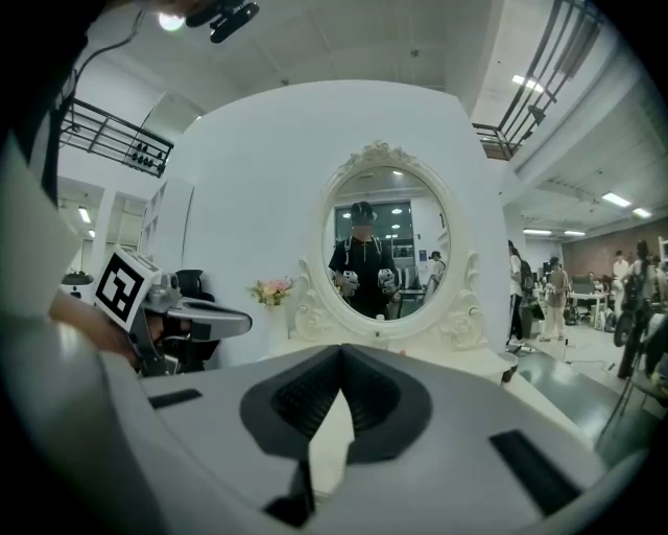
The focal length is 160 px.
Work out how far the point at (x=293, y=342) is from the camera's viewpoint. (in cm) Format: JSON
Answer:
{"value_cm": 58.7}
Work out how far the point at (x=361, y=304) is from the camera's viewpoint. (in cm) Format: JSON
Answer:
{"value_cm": 56.7}
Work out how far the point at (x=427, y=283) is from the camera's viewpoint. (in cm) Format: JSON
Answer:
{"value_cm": 49.9}
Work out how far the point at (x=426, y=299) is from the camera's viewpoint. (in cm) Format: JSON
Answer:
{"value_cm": 49.6}
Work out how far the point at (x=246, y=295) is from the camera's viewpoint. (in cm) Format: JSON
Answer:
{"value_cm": 72.5}
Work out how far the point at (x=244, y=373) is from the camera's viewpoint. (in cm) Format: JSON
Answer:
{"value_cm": 5.9}
